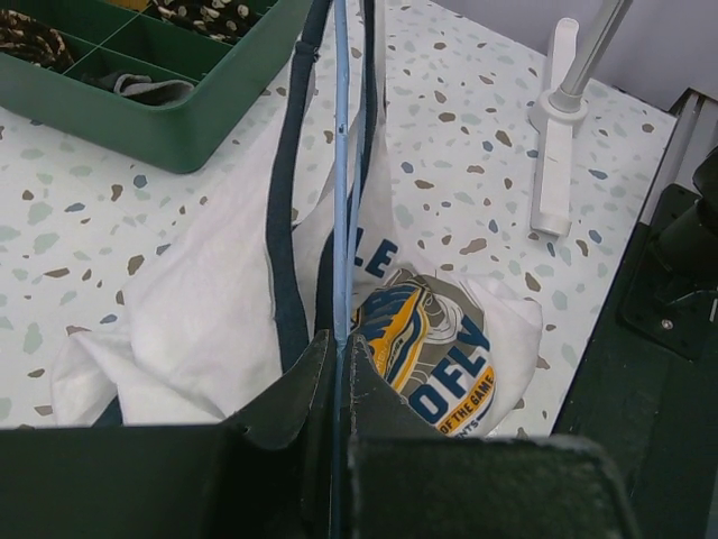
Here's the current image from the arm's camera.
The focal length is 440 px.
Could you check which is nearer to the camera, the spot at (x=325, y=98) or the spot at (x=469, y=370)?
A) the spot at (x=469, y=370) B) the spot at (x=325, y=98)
A)
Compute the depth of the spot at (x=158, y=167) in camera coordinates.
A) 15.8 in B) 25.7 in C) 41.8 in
A)
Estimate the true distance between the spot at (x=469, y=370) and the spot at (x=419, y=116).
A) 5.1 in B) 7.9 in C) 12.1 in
C)
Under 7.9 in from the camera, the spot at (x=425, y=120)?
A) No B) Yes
A)
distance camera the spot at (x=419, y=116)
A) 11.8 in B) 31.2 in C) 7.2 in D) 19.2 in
D)
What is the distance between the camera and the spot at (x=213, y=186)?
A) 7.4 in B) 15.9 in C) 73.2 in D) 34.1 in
B)
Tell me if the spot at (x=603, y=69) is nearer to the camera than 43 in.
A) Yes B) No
A)
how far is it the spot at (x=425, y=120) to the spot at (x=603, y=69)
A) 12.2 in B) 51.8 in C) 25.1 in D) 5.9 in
A)
